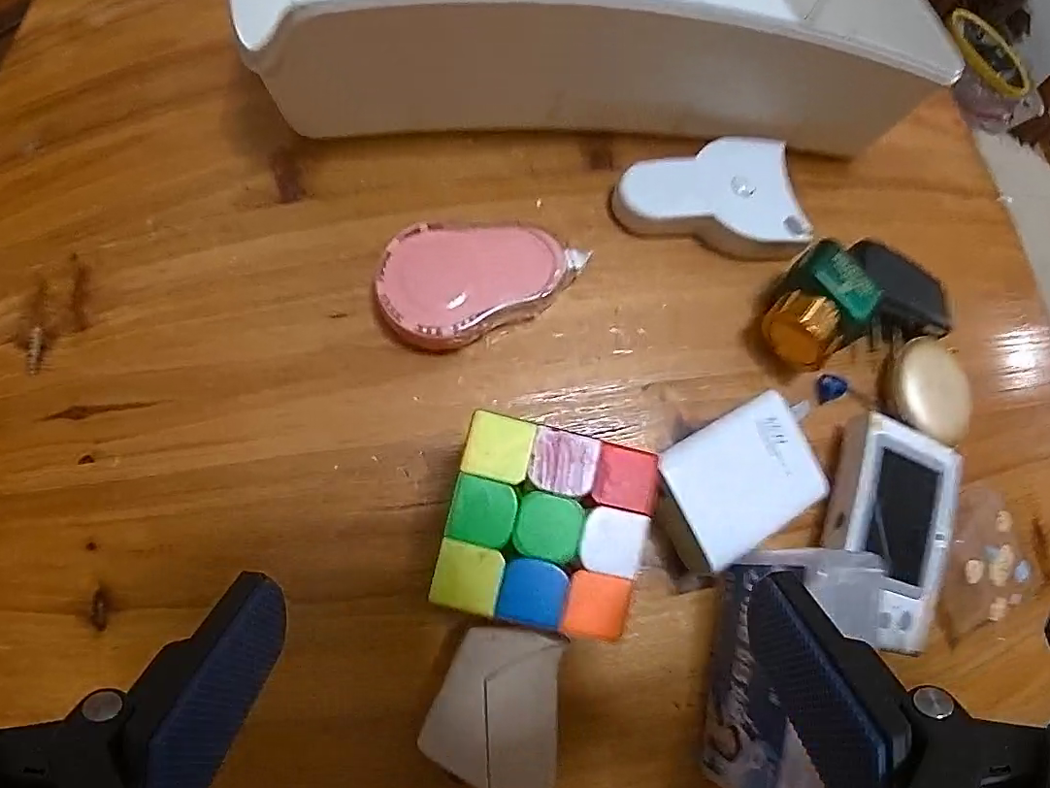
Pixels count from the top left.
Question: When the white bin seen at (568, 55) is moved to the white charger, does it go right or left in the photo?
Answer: right

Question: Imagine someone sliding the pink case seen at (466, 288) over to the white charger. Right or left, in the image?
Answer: right

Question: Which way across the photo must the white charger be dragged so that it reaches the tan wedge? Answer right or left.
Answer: left

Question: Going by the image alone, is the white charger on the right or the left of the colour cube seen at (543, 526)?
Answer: right

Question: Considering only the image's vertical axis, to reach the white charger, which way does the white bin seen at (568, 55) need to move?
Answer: down

